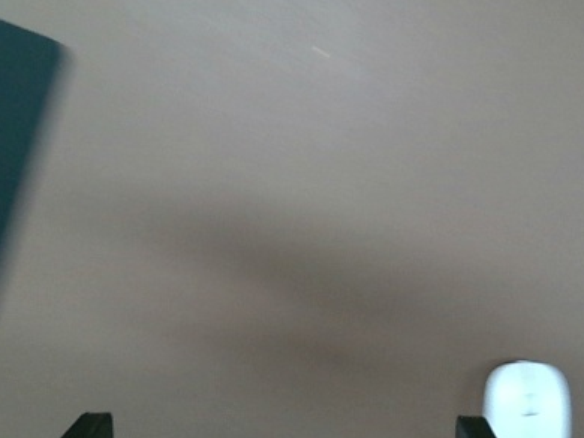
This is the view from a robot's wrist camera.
Q: I'd like the distance from the camera to pixel (331, 248).
(a) 58.9 cm
(b) 41.2 cm
A: (b)
Q: Distance, pixel (166, 36) to pixel (331, 248)?
(a) 18.3 cm
(b) 27.5 cm
(c) 12.2 cm
A: (a)
Q: How far do you reckon pixel (232, 338) is from pixel (319, 325)?
(a) 6.3 cm
(b) 13.6 cm
(c) 29.2 cm
A: (a)
Q: Say the depth of pixel (111, 187).
(a) 19.9 cm
(b) 40.7 cm
A: (b)
Q: Quick one: depth of pixel (232, 338)?
(a) 67.0 cm
(b) 42.3 cm
A: (b)
Q: Based on this photo, what's the distance between pixel (111, 187) and pixel (268, 133)?
(a) 6.2 cm
(b) 1.8 cm
(c) 11.5 cm
(d) 3.3 cm
A: (c)
